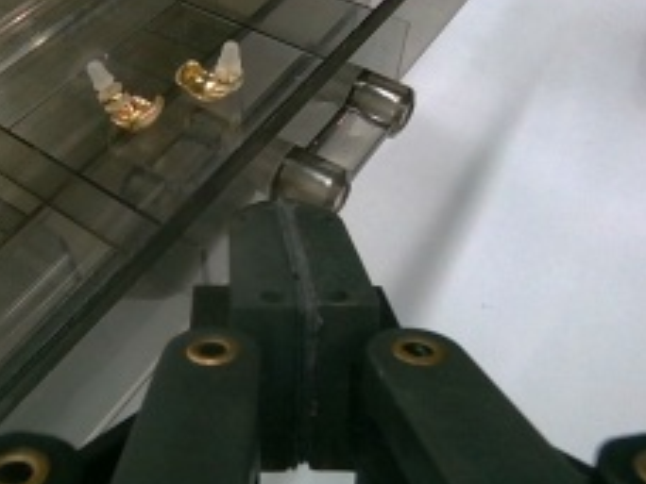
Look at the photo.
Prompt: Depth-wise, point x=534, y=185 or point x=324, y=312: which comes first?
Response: point x=324, y=312

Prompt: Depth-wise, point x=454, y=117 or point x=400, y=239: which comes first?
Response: point x=400, y=239

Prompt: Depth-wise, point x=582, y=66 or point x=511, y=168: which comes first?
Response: point x=511, y=168

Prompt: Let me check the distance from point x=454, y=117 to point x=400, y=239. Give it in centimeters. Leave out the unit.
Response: 6.6

